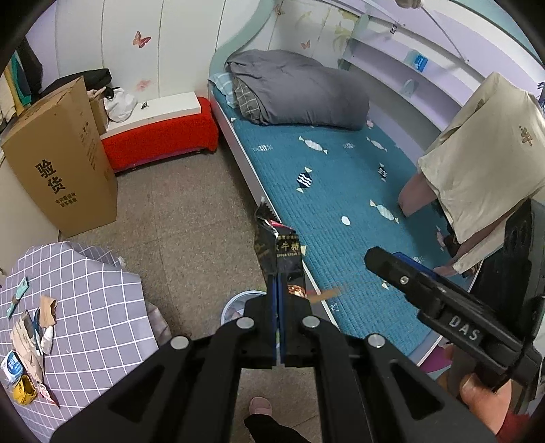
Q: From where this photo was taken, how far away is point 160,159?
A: Around 130.1 centimeters.
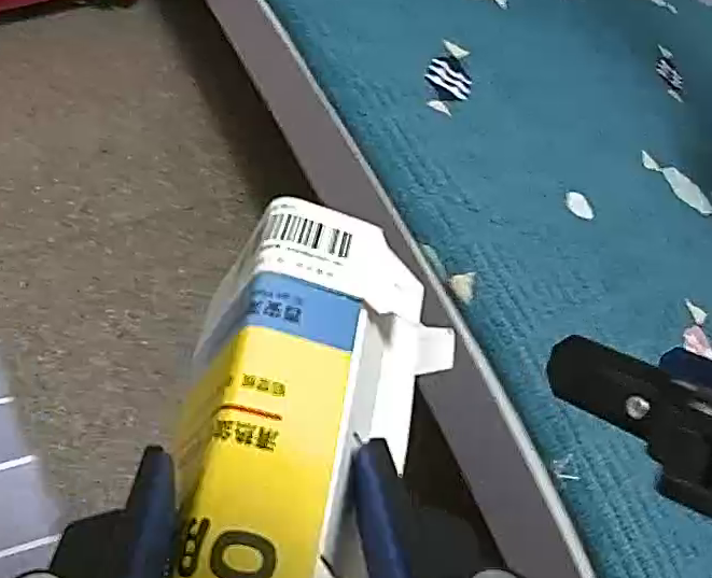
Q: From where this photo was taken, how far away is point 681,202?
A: Around 89.7 centimeters.
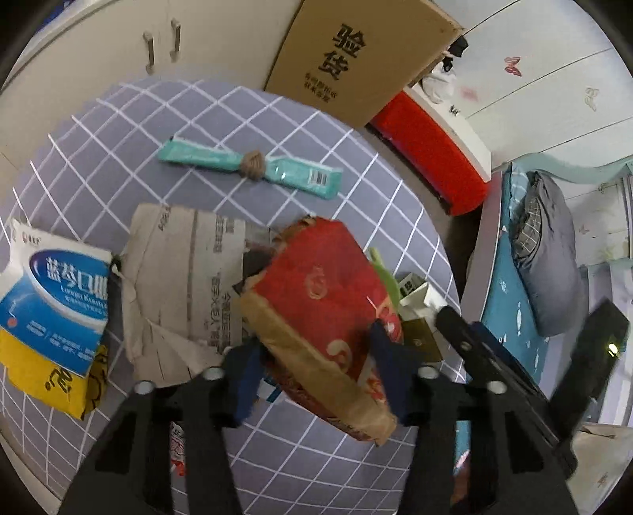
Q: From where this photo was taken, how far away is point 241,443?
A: Around 14.0 centimeters.
